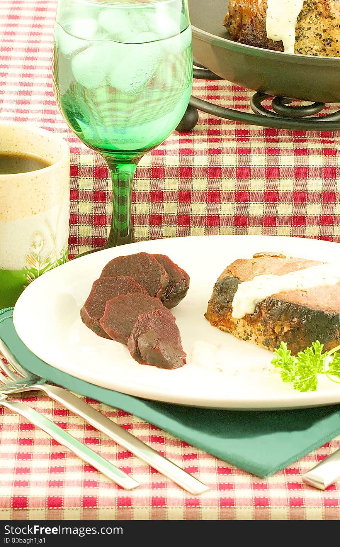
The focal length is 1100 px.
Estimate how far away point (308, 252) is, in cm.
78.5
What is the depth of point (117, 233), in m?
0.810
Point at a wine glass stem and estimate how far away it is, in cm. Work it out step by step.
Position in the image: (121, 203)
Edge pixels: (120, 244), (123, 162)
Apparent size = √((123 - 120)² + (244 - 162)²) = 82 px
True size ≈ 6.0 cm
Depth = focal length × true size / apparent size = 1100 × 6.0 / 82 = 80.5 cm
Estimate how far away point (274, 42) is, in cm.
83.7
